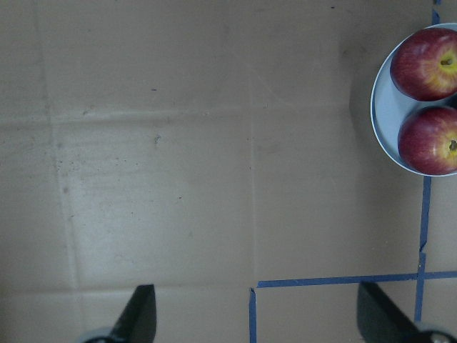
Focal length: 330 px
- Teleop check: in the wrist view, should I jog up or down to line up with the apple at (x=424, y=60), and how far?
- Up 154 millimetres.
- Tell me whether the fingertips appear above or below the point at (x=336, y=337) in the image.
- Above.
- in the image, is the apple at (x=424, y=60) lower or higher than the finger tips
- Higher.
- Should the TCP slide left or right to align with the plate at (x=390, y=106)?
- Right.
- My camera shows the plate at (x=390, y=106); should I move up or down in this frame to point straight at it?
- Up.
